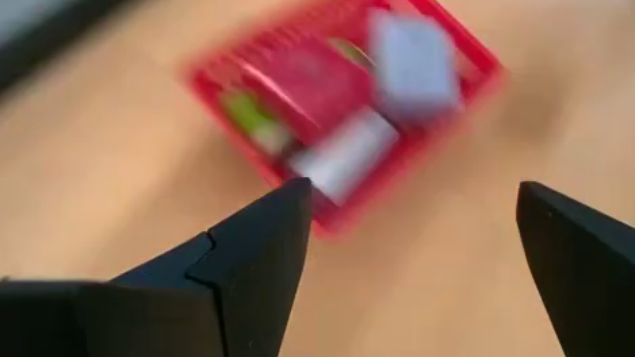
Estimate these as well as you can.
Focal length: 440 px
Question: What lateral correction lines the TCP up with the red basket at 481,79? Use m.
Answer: Right by 0.058 m.

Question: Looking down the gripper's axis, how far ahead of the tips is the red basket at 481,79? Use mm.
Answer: 173 mm.

